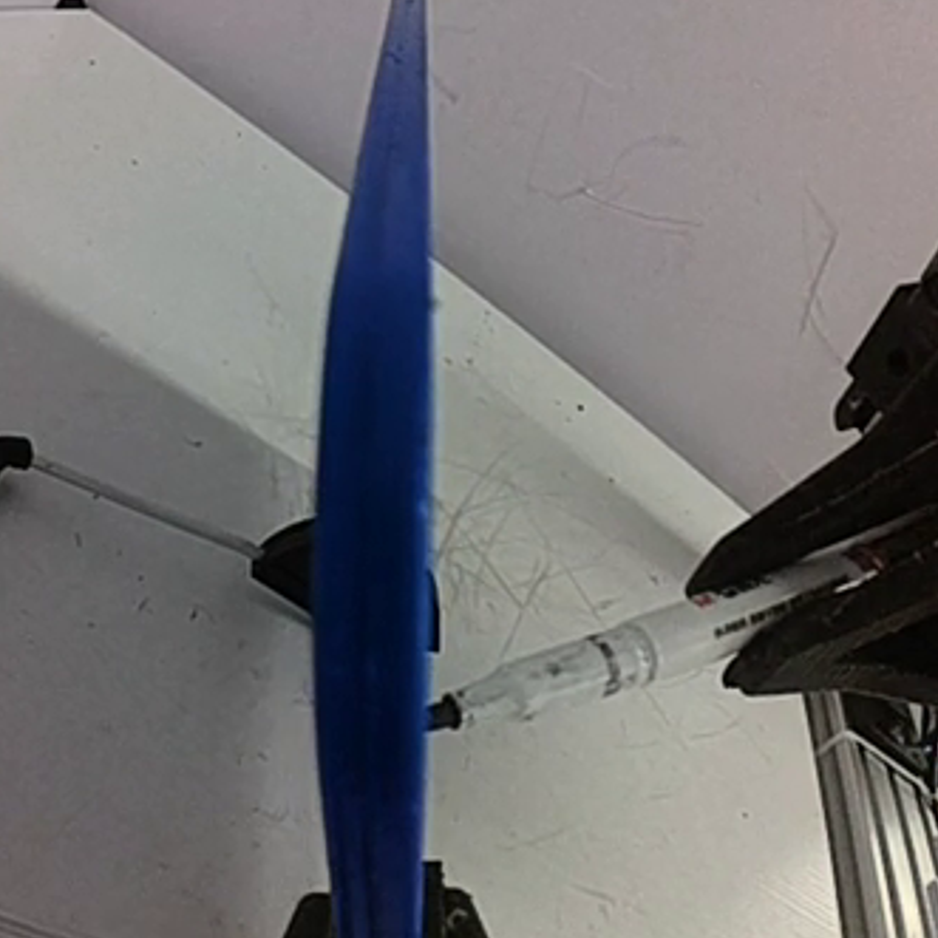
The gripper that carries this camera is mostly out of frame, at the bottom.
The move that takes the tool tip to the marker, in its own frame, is 41 mm to the right, 5 mm up and 43 mm forward.
